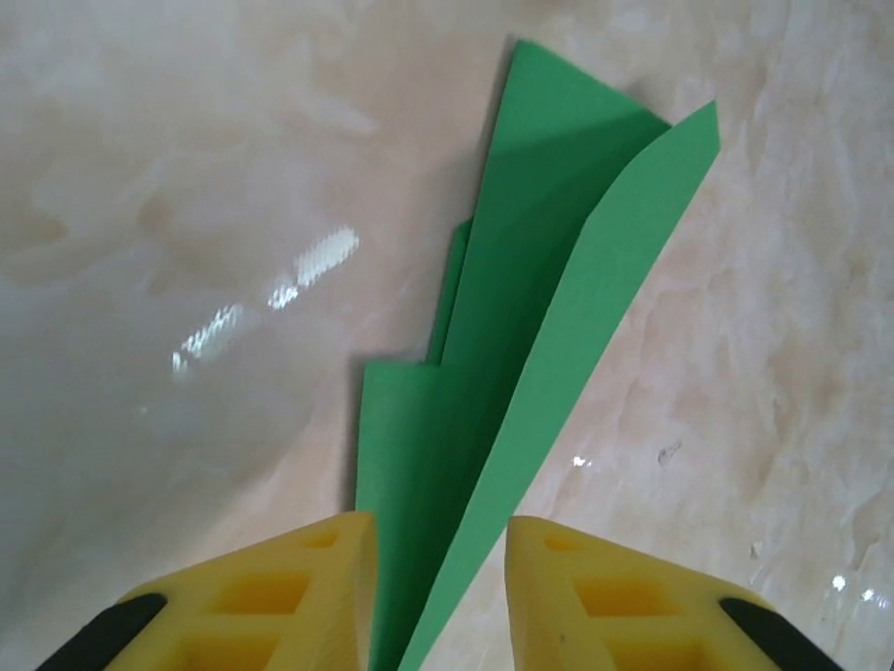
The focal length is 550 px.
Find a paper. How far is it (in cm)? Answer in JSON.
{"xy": [457, 434], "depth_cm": 13.8}
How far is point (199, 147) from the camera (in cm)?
11.1
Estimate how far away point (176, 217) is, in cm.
10.8
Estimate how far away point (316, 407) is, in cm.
12.3
